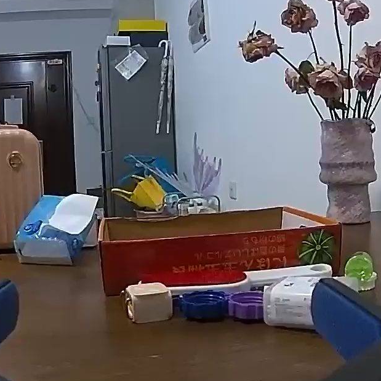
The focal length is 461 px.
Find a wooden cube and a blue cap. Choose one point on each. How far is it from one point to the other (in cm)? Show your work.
Wooden cube: at (149, 301), depth ≈ 46.1 cm
Blue cap: at (203, 304), depth ≈ 45.7 cm
Gap in the image plane ≈ 5.6 cm
Depth gap = 46.1 - 45.7 = 0.4 cm
Distance = √(gap in the image plane² + depth gap²) = √(5.6² + 0.4²) = 5.6 cm
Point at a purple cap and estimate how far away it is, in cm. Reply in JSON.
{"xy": [249, 304], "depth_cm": 44.2}
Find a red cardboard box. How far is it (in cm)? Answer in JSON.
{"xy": [218, 251], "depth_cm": 57.6}
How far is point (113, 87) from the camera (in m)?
3.48
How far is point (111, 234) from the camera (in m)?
0.77
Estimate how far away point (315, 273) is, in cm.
52.0
